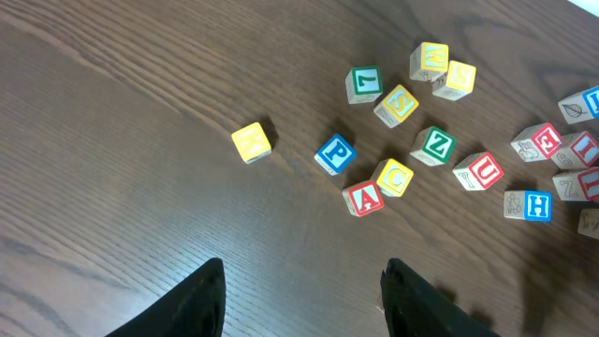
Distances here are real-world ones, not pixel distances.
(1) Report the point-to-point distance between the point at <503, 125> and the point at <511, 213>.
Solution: 10.3 centimetres.
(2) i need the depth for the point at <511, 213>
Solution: 33.3 centimetres.
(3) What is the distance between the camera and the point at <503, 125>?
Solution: 35.6 centimetres.
